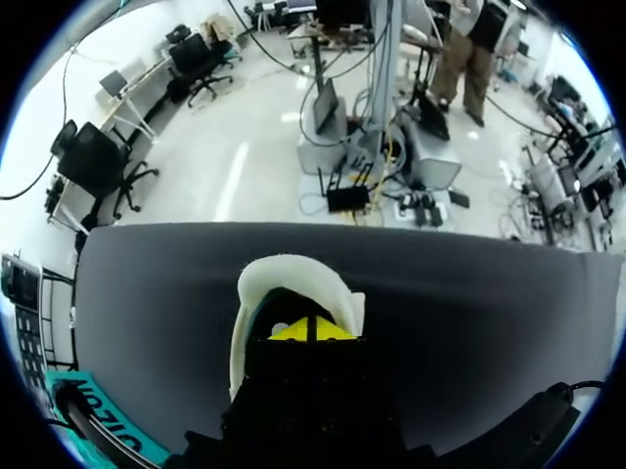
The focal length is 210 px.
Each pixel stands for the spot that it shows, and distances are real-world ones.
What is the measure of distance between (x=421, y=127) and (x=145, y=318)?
118.1 cm

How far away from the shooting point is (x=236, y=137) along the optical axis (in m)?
1.396

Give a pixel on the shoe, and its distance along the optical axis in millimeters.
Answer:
[293, 284], 111 millimeters

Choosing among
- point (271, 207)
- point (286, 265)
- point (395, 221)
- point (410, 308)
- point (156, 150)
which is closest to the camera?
point (286, 265)

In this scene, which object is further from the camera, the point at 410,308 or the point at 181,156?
the point at 181,156

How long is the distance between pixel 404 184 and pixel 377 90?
497 mm

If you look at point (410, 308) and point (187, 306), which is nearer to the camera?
point (410, 308)

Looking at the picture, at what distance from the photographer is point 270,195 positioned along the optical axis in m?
1.142

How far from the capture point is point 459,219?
95.5 cm

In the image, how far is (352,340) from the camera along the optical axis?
0.294 feet

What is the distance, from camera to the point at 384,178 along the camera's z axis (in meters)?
0.901

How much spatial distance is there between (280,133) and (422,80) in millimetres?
1043

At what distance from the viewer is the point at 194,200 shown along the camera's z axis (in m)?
1.223

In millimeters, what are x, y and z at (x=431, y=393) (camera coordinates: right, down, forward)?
(119, 156, 142)

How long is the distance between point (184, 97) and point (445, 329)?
3.499 metres

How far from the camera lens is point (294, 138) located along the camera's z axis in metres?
1.295

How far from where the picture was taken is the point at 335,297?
4.52 inches

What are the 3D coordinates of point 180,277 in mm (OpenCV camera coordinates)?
(-171, 46, 220)
